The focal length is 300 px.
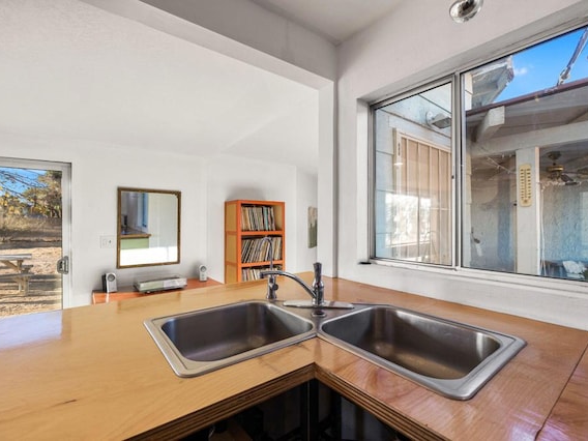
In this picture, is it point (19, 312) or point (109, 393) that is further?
point (19, 312)

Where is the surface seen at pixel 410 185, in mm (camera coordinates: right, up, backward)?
(625, 186, -1613)

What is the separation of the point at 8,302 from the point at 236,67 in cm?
293

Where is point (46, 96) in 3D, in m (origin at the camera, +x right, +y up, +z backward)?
(-1.60, 0.80, -1.87)

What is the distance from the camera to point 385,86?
4.87ft

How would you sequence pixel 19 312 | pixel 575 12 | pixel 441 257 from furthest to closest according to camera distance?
1. pixel 19 312
2. pixel 441 257
3. pixel 575 12

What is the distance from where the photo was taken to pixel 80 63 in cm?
152

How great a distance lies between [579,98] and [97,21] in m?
1.87

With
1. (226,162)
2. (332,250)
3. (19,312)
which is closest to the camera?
(332,250)

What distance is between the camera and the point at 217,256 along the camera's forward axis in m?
3.70

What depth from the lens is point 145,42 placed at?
1.38 metres

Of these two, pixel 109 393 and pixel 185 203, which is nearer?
pixel 109 393

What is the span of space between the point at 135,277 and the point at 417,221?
2.94m

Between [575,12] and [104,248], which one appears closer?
[575,12]

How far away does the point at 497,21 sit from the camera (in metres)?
1.10

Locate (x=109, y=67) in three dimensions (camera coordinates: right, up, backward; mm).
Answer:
(-991, 818, -1565)

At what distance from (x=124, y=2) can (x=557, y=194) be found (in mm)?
1690

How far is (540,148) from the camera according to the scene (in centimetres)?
114

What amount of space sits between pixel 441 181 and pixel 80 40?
1.81 m

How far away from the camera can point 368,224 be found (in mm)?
1650

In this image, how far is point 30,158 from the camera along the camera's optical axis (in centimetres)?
265

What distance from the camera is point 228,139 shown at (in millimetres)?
2906

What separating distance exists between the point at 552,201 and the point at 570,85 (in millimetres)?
408
